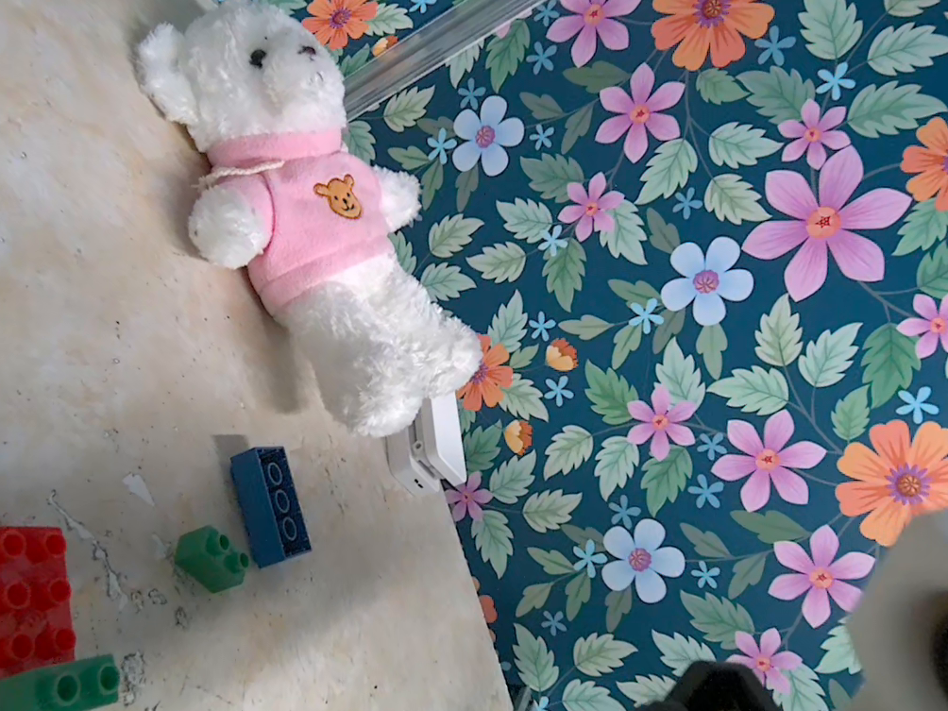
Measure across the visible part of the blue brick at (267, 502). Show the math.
Real size ≈ 6.2 cm
Endpoints: (252, 449), (283, 559)
Apparent size = sqrt((283 - 252)^2 + (559 - 449)^2) = 114 px
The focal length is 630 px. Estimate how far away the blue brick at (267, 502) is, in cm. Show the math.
Depth = focal length * real size / apparent size = 630 * 6.2 / 114 = 34.3 cm
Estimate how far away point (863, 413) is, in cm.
63.9
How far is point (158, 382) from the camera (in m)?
0.349
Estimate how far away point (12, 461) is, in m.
0.254
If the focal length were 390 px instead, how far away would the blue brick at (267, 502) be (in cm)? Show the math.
Depth = focal length * real size / apparent size = 390 * 6.2 / 114 = 21.2 cm
